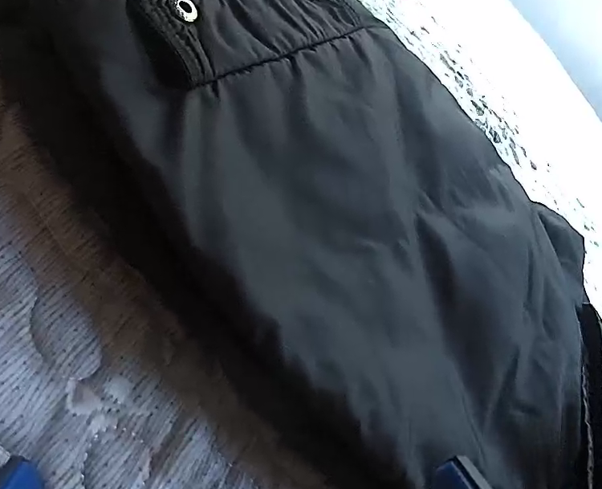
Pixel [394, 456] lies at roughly 0.16 metres from the camera.
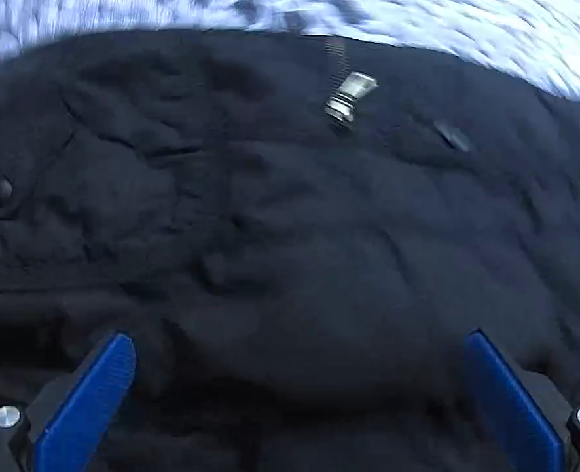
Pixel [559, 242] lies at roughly 0.21 metres from the camera.
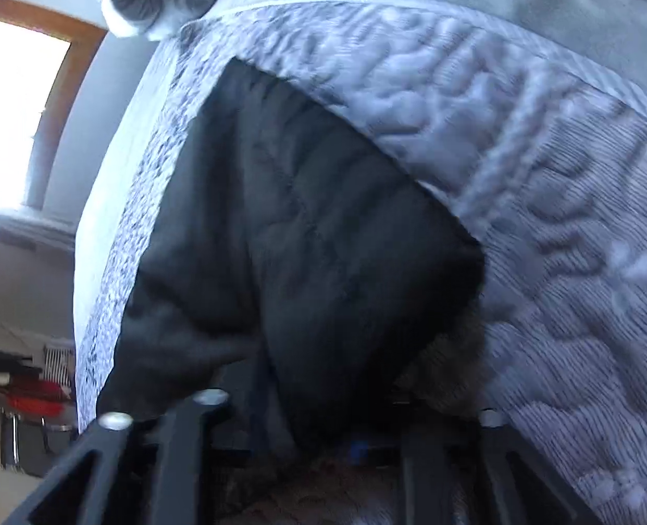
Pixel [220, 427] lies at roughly 0.07 metres from the camera.
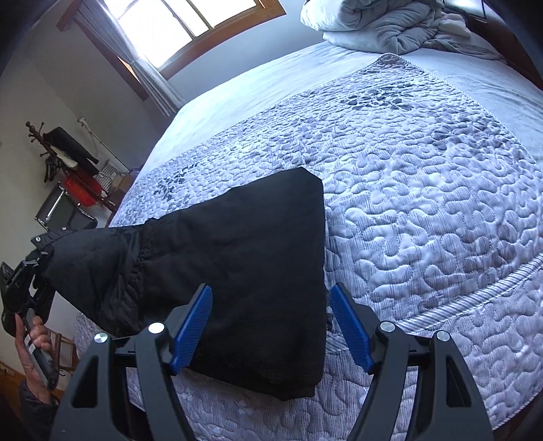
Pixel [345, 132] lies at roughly 0.34 metres from the camera.
